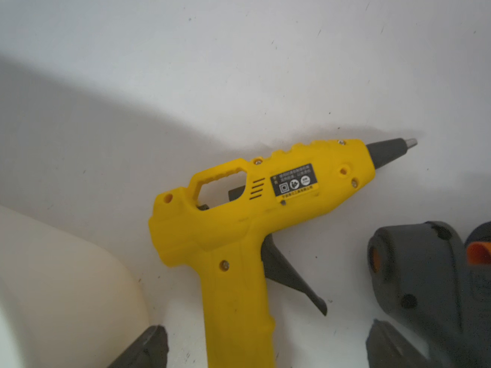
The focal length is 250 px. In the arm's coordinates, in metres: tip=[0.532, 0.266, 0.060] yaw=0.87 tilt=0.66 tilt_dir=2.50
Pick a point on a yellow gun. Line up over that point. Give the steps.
Yellow gun: at (298, 183)
Spot straight below the gripper: (250, 321)
Offset right in the image ≈ 0.022 m
Offset up in the image ≈ 0.054 m
Image right, in the arm's axes = (cos(yaw), sin(yaw)) = (cos(0.87), sin(0.87)) = (0.645, 0.764)
Image up, in the arm's axes = (-sin(yaw), cos(yaw)) = (-0.764, 0.645)
Move = offset right × image right + offset up × image up = 0.022 × (0.645, 0.764) + 0.054 × (-0.764, 0.645) = (-0.027, 0.052) m
Goal = tip + move = (0.532, 0.266) + (-0.027, 0.052) = (0.505, 0.318) m
Distance to move = √((-0.027)² + 0.052²) = 0.059 m
Lined up before the move (within 0.02 m)? 0.059 ≥ 0.02, so no
